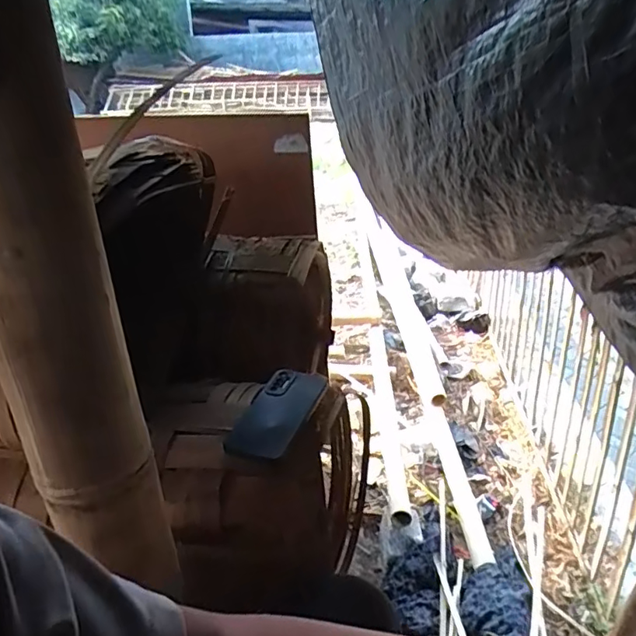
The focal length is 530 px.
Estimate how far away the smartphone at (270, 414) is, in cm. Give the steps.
Opposite edges: (307, 373), (246, 458)
True size across the line of sight ≈ 13.1 cm
Apparent size = √((307 - 246)² + (458 - 373)²) = 105 px
Depth = focal length · true size / apparent size = 530 · 13.1 / 105 = 66.1 cm
